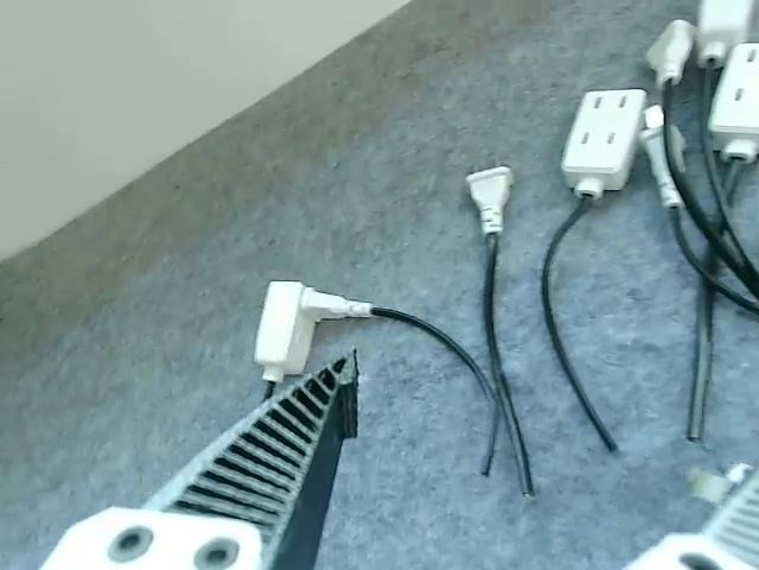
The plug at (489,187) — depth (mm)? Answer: roughly 288 mm
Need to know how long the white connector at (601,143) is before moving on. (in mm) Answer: roughly 55 mm
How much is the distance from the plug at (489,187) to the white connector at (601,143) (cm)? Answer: roughly 5.9 cm
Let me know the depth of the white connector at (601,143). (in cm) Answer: roughly 25.7 cm
